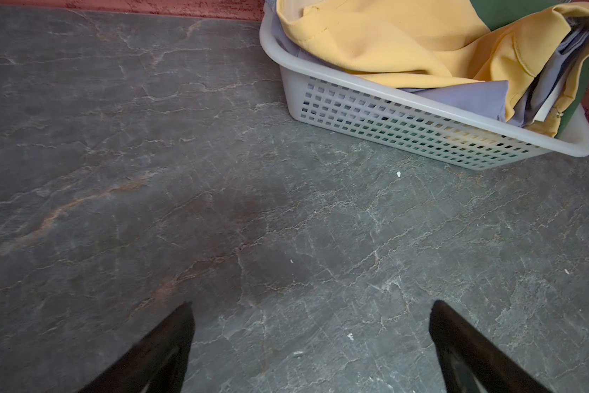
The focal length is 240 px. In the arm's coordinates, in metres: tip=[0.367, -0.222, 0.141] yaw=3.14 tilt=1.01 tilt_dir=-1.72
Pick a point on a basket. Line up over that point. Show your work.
Basket: pixel (379, 116)
Going straight down, the gripper lands at: (276, 323)
Gap right in the image ≈ 0.089 m
Gap up in the image ≈ 0.176 m
Image right, in the arm's axes = (cos(yaw), sin(yaw)) = (cos(3.14), sin(3.14)) = (-1.000, 0.002)
Image up, in the arm's axes = (-sin(yaw), cos(yaw)) = (-0.002, -1.000)
Move = gap right × image right + gap up × image up = 0.089 × (-1.000, 0.002) + 0.176 × (-0.002, -1.000) = (-0.089, -0.176) m
Goal = tip + move = (0.367, -0.222) + (-0.089, -0.176) = (0.278, -0.398) m
Distance to move = √((-0.089)² + (-0.176)²) = 0.197 m
Lined up before the move (within 0.02 m)? 0.197 ≥ 0.02, so no
